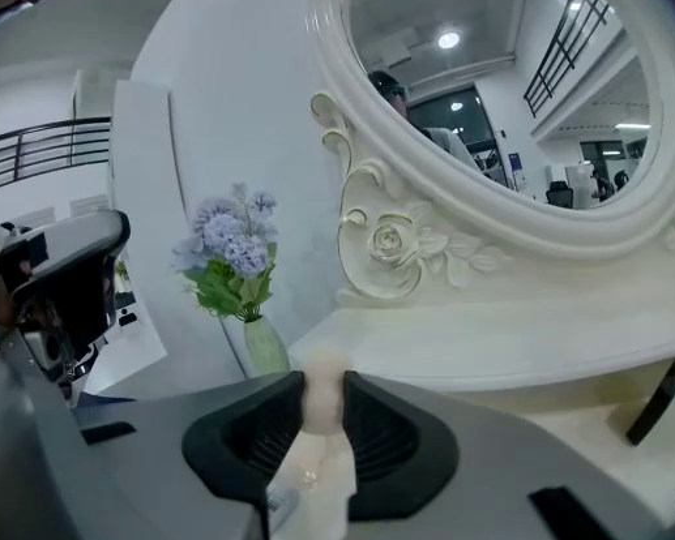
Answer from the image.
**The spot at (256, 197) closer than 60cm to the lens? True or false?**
true

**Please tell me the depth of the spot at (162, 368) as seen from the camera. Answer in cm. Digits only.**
50.3

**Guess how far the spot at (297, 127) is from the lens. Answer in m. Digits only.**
0.283

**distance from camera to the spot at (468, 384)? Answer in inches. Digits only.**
5.0

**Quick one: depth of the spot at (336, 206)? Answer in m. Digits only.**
0.306

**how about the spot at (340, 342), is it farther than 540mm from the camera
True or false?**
false

